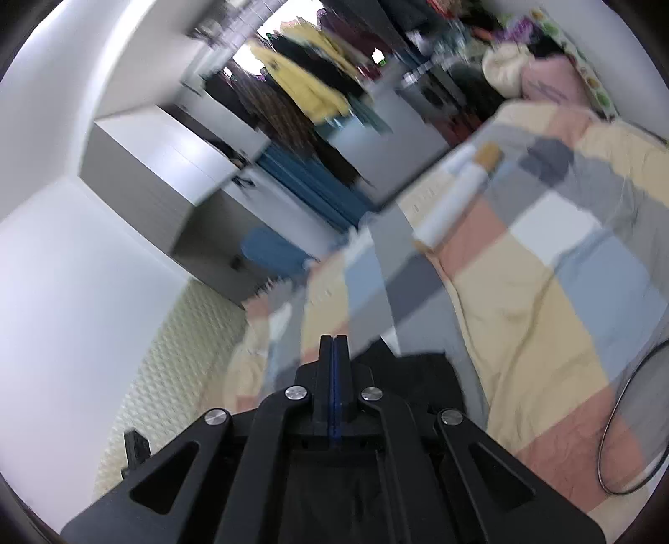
true distance the surface at (378, 269) to the surface at (363, 154) (inches):
69.1
distance camera to the surface at (345, 415) (inches):
2.8
measured depth of the surface at (400, 313) (inches):
24.0
excess range of the surface at (363, 154) relative to the surface at (287, 347) (inches):
47.1
lens-to-surface at (378, 269) distance (inches):
32.0
camera range to the surface at (543, 177) (inches):
17.0
distance camera to the surface at (431, 127) (inches):
77.0
